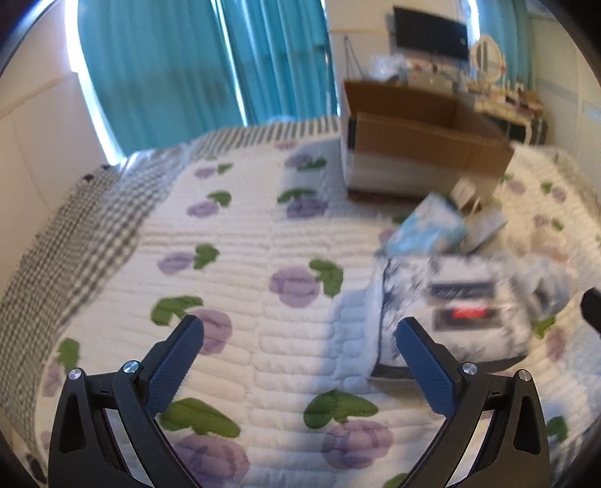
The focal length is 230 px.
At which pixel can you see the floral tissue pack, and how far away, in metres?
(450, 311), 0.111 metres

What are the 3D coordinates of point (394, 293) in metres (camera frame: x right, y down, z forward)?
(0.059, 0.025, 0.132)

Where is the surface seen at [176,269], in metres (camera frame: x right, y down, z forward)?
(-0.126, 0.017, 0.217)

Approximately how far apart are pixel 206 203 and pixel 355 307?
24.3 centimetres

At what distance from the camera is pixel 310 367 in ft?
0.51

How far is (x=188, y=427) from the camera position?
112mm

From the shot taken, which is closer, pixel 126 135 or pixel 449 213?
pixel 449 213

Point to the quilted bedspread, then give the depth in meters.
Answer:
[240,262], 0.230 meters

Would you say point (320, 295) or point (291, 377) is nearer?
point (291, 377)

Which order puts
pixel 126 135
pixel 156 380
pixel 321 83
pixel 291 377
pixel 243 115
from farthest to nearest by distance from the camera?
pixel 243 115
pixel 321 83
pixel 126 135
pixel 291 377
pixel 156 380

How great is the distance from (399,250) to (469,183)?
5.52 inches

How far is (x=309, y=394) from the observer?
0.461 ft

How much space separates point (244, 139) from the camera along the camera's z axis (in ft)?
1.51

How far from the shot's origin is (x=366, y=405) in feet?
0.43

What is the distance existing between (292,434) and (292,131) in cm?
49.7

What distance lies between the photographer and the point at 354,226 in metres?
0.25

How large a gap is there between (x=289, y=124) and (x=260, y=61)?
5.952ft

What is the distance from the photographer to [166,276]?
208 millimetres

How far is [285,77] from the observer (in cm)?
166.7
